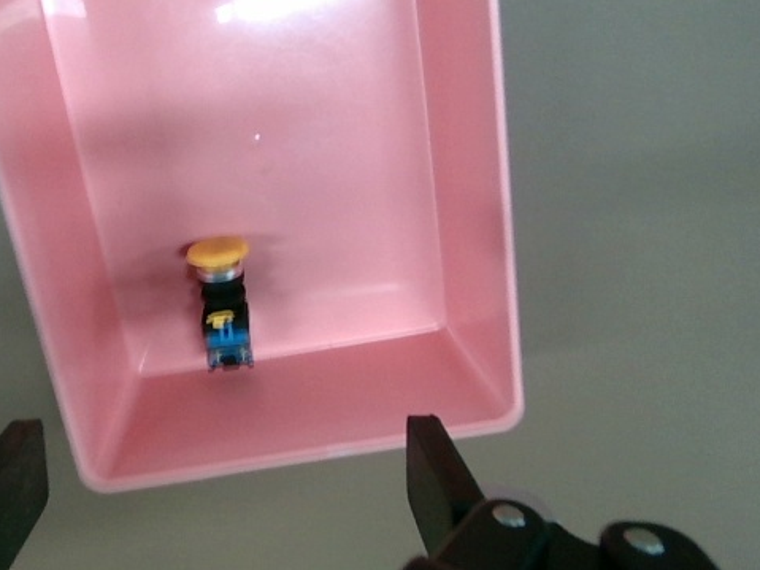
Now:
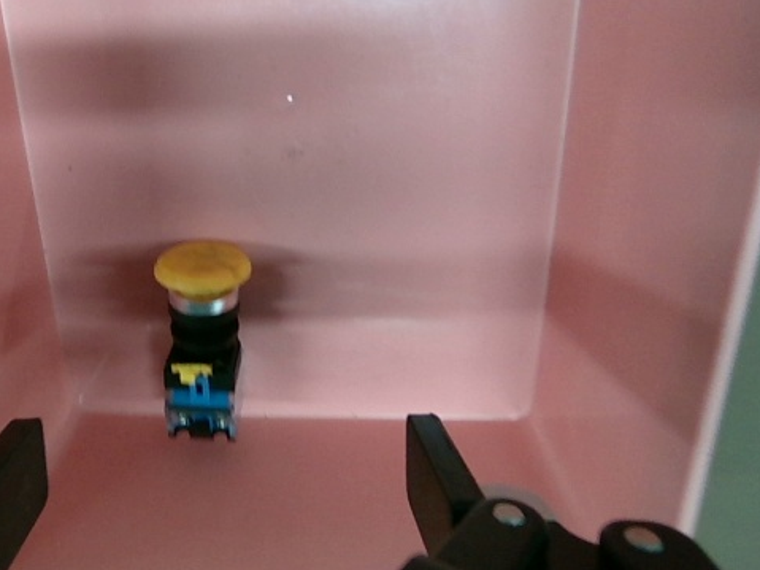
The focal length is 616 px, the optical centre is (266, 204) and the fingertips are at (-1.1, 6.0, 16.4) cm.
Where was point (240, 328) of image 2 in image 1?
[246, 292]
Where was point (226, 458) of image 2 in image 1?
[249, 381]
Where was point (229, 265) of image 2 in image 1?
[235, 246]
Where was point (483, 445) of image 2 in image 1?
[419, 351]
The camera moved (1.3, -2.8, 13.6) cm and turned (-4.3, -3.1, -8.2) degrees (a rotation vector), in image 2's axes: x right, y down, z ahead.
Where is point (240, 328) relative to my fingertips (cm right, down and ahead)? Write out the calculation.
In image 1: (246, 292)
Lens distortion: small
Without the rotation = (246, 292) rotated by (4.3, 3.1, 8.2) degrees = (270, 244)
Disparity in y = 244 - 328 = -84 px
Pixels from centre = 244 - 204 = 40 px
Depth = (focal length * move down - pixels from centre * move ahead) / disparity = (616 * (-2.8) - 40 * 13.6) / (-84) = (-1724.8 - 544) / (-84) = -2268.8 / (-84) = 27.0 cm
Right of the camera = (x - centre x) * depth / focal length = (240 - 266) * 27.0 / 616 = -1.1 cm
Down from the camera = (y - centre y) * depth / focal length = (328 - 204) * 27.0 / 616 = 5.4 cm
Offset = (right, down, depth) - fingertips = (-1.1, 5.4, 27.0) - (-1.1, 6.0, 16.4) = (0.0, -0.6, 10.6) cm
Between the fingers? no
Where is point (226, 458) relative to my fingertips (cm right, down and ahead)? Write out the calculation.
In image 1: (249, 381)
Lens distortion: small
Without the rotation = (249, 381) rotated by (4.3, 3.1, 8.2) degrees = (261, 330)
Disparity in y = 330 - 458 = -128 px
Pixels from centre = 330 - 204 = 126 px
Depth = (focal length * move down - pixels from centre * move ahead) / disparity = (616 * (-2.8) - 126 * 13.6) / (-128) = (-1724.8 - 1713.6) / (-128) = -3438.4 / (-128) = 26.9 cm
Right of the camera = (x - centre x) * depth / focal length = (226 - 266) * 26.9 / 616 = -1.7 cm
Down from the camera = (y - centre y) * depth / focal length = (458 - 204) * 26.9 / 616 = 11.1 cm
Offset = (right, down, depth) - fingertips = (-1.7, 11.1, 26.9) - (-1.1, 6.0, 16.4) = (-0.6, 5.1, 10.5) cm
Between the fingers? no
